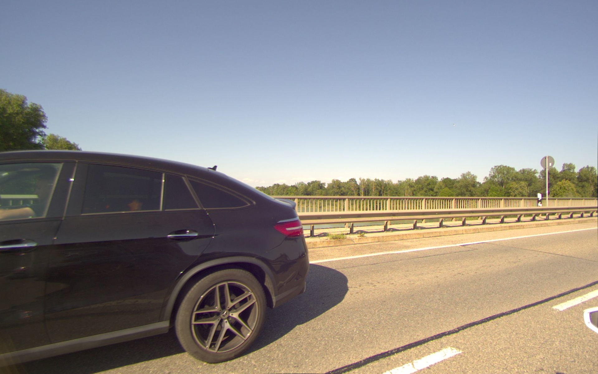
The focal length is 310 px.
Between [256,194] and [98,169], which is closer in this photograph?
[98,169]

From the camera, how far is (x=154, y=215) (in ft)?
7.79

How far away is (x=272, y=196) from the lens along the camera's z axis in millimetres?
3067

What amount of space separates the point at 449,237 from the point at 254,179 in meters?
7.67

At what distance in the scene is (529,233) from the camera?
1024 centimetres

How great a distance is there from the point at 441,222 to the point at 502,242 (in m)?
3.02

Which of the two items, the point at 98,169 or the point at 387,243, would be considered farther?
the point at 387,243

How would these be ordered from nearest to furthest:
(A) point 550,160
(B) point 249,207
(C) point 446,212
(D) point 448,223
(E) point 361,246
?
1. (B) point 249,207
2. (E) point 361,246
3. (C) point 446,212
4. (D) point 448,223
5. (A) point 550,160

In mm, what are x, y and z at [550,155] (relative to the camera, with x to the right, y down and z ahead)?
(11720, -1521, 14423)

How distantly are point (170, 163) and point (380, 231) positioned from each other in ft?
24.7

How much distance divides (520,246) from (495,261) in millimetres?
2192

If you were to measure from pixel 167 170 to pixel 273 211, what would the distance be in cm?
101

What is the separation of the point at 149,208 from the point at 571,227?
15057 millimetres

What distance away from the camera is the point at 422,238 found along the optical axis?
878 centimetres

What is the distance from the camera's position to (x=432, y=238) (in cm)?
882

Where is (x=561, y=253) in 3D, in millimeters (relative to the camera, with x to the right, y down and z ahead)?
(6059, 1447, 7142)

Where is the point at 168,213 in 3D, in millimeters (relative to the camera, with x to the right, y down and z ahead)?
(-1095, 187, 2519)

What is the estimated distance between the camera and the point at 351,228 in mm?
9333

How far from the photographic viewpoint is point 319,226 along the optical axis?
3321 mm

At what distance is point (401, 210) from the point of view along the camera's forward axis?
30.3ft

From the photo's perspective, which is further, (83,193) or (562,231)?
(562,231)

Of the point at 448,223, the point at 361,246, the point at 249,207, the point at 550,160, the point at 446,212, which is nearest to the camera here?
the point at 249,207

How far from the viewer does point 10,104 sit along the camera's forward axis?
77.5 m
